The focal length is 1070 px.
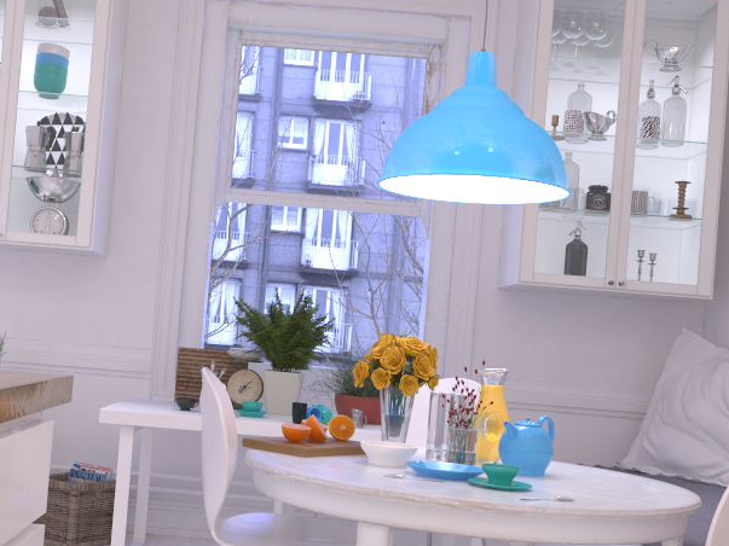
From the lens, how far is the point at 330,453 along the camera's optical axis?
2.83 meters

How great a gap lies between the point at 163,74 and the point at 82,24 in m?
0.51

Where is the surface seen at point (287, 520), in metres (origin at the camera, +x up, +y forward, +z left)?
(-0.66, 2.85, 0.21)

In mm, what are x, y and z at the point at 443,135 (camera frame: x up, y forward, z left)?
(378, 3012, -214)

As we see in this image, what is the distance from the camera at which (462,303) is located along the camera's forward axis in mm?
4955

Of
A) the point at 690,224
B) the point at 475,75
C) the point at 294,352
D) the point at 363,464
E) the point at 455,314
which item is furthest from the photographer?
the point at 455,314

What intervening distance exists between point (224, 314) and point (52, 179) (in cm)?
381

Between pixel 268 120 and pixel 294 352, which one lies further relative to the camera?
pixel 268 120

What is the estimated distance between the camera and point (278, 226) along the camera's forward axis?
8.27 metres

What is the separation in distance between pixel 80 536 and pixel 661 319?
2.76m

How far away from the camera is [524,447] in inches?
109

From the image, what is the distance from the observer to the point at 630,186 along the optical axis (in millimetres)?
4645

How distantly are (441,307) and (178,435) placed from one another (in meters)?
1.35

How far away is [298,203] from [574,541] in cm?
302

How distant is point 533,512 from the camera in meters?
2.23

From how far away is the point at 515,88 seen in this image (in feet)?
16.3

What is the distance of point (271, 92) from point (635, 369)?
6.94ft

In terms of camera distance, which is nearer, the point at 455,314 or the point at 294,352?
the point at 294,352

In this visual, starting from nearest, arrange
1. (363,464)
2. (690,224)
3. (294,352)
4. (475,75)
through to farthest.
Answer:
(363,464), (475,75), (294,352), (690,224)

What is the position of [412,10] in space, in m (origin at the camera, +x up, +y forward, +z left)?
(1.21, 5.03, -0.22)

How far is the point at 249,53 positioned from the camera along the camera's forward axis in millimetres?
5108

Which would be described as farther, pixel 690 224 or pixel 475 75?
pixel 690 224

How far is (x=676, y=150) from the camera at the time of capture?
4.67 meters
